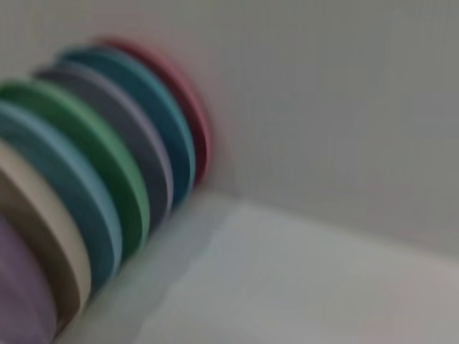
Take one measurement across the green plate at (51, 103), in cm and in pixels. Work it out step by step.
Real size: about 15.2 cm
Opposite edges: (32, 81), (147, 233)
Size in the image = sqrt((147 - 32)^2 + (233 - 81)^2) = 191 px
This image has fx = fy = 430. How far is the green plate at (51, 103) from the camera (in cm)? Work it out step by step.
Depth = focal length * real size / size in the image = 430 * 15.2 / 191 = 34.2 cm
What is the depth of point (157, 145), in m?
0.366
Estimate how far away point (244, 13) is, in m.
0.349
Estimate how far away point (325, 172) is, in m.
0.408
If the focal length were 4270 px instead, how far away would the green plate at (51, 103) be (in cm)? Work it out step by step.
Depth = focal length * real size / size in the image = 4270 * 15.2 / 191 = 339.8 cm
